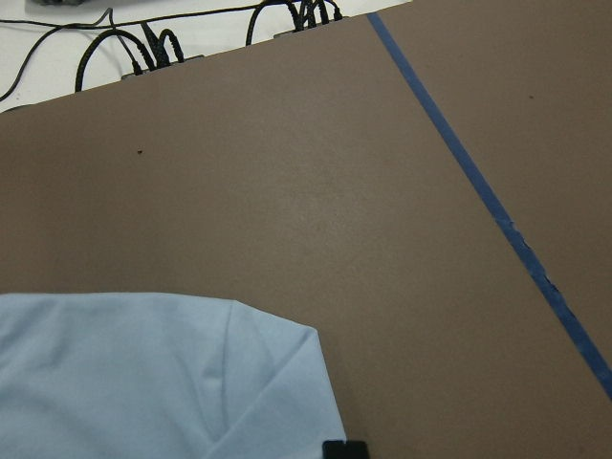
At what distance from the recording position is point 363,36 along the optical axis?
377 millimetres

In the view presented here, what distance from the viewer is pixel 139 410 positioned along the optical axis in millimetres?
237

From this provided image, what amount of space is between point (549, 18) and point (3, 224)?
45.9 centimetres

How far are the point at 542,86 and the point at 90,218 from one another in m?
0.348

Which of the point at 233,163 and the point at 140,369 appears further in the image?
the point at 233,163

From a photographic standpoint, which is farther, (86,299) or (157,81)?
(157,81)

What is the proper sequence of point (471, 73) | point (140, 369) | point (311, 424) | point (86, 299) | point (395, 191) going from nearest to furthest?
point (311, 424)
point (140, 369)
point (86, 299)
point (395, 191)
point (471, 73)

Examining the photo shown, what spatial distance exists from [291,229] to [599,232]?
19.7 centimetres

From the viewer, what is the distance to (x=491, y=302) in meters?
0.262

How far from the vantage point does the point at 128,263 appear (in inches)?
11.06

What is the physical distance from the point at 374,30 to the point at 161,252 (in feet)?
0.849

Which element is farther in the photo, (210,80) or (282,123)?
(210,80)

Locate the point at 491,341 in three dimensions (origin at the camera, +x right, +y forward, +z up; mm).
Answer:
(105, 251, -65)

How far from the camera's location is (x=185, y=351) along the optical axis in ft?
0.827

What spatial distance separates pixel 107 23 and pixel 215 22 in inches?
5.46

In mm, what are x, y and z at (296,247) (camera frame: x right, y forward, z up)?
(-7, 283, -12)

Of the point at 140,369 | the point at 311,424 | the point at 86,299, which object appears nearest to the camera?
the point at 311,424

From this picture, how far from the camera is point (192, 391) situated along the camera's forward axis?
0.241 m

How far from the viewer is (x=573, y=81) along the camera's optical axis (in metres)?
0.344

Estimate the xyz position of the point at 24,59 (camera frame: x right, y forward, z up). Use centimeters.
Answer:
(-33.9, 52.8, 20.2)

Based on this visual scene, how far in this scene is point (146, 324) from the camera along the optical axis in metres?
0.260

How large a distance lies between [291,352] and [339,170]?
0.131 m

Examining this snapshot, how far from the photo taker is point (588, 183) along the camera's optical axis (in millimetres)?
300
